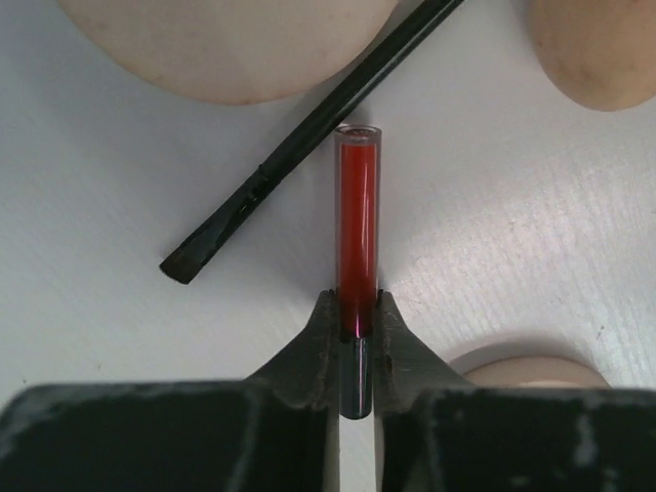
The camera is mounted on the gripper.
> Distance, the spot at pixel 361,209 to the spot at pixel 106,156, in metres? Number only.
0.075
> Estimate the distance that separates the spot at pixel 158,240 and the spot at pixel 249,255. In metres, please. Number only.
0.029
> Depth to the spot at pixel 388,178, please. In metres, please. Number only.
0.131
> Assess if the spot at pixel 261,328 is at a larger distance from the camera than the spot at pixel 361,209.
yes
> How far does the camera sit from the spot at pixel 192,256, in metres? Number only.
0.143
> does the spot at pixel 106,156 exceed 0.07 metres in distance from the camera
yes
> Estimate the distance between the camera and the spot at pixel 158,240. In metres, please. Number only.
0.143
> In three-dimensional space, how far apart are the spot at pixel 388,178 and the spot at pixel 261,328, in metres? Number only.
0.070
